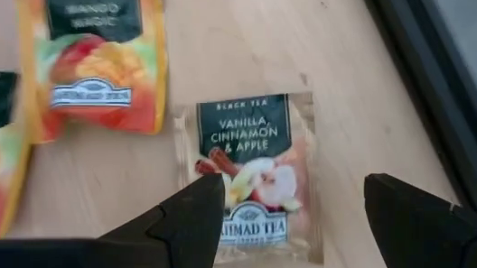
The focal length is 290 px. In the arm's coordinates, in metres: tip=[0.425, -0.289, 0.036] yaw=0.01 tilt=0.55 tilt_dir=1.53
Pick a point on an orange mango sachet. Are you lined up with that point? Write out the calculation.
Orange mango sachet: at (90, 60)
Spot straight below the gripper: (287, 180)
Error right in the picture ~ -0.093 m
Error up in the picture ~ 0.057 m
Picture right, in the arm's axes = (cos(yaw), sin(yaw)) = (cos(0.01), sin(0.01)) = (1.000, 0.010)
Picture up, in the arm's axes = (-sin(yaw), cos(yaw)) = (-0.010, 1.000)
Move = error right * picture right + error up * picture up = -0.093 * (1.000, 0.010) + 0.057 * (-0.010, 1.000) = (-0.094, 0.056) m
Goal = tip + move = (0.425, -0.289) + (-0.094, 0.056) = (0.331, -0.233) m
Distance to move = sqrt((-0.094)**2 + 0.056**2) = 0.109 m
Lined up (within 0.02 m)? 0.109 >= 0.02, so no
